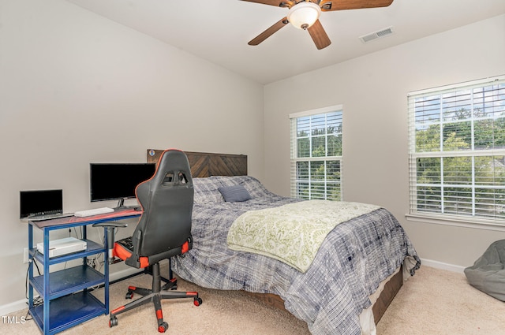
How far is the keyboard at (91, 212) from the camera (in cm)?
228.3
